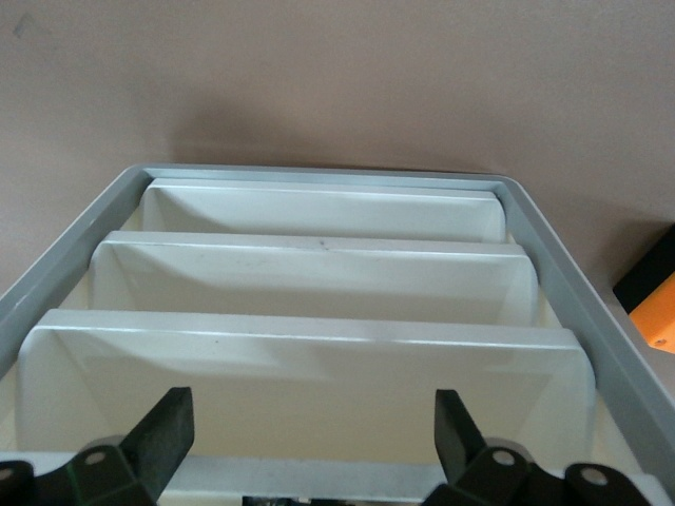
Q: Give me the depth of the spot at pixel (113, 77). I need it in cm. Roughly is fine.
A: 28 centimetres
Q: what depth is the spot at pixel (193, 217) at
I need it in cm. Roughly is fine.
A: 31 centimetres
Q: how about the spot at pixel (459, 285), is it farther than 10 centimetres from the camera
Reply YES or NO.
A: YES
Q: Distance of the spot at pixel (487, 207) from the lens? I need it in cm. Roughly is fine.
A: 29 centimetres
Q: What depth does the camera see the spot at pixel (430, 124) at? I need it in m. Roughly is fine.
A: 0.28 metres
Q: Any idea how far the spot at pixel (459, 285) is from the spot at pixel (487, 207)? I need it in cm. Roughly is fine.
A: 7 centimetres
